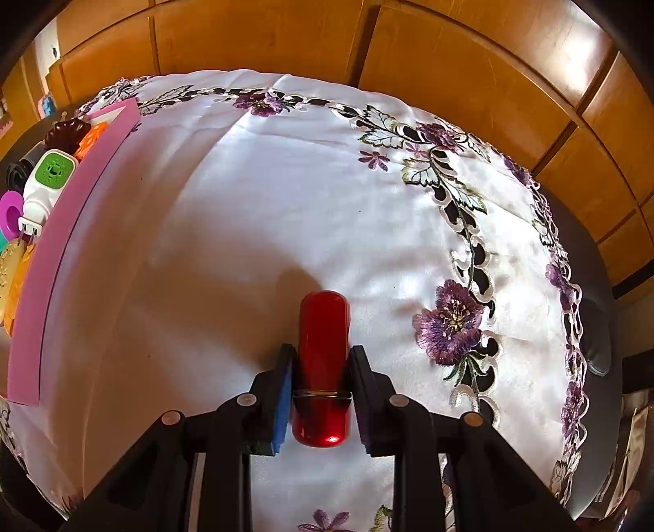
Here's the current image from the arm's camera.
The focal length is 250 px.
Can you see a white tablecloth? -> yep
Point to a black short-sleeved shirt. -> can't see any black short-sleeved shirt
